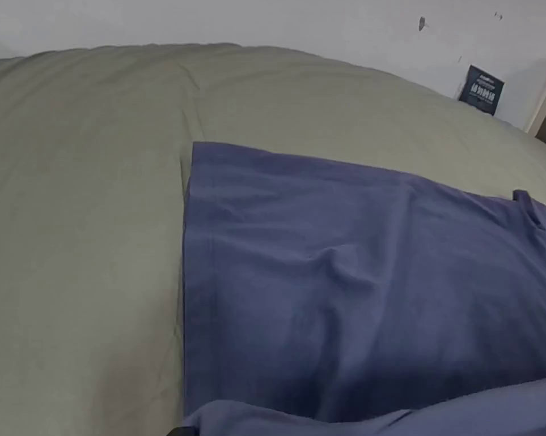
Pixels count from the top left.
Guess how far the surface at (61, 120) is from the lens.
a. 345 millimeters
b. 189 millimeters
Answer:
a
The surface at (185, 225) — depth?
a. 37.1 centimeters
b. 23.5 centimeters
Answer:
b
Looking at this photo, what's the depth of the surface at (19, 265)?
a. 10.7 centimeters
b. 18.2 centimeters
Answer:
b
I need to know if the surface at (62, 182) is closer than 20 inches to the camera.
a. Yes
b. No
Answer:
a
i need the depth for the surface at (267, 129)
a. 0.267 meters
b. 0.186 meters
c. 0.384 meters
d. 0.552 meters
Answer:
c
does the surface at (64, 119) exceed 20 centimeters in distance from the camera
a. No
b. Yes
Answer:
b
